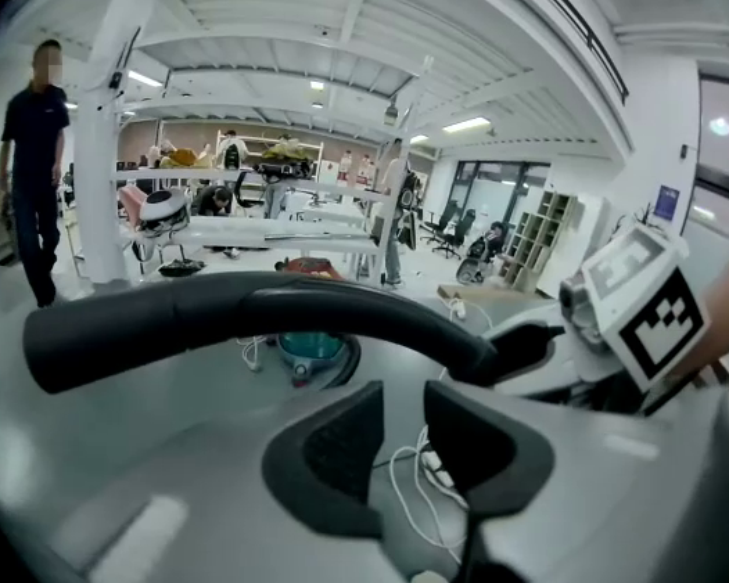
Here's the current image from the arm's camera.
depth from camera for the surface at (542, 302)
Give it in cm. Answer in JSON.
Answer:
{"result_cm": 206.1}
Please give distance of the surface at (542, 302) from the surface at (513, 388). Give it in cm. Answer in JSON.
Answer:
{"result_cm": 287.7}
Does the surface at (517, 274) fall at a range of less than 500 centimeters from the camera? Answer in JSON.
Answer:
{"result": true}
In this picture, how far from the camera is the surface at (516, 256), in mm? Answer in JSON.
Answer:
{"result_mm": 2897}
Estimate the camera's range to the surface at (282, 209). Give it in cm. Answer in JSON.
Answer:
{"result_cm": 369.8}
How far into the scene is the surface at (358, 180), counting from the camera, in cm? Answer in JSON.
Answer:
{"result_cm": 126.2}
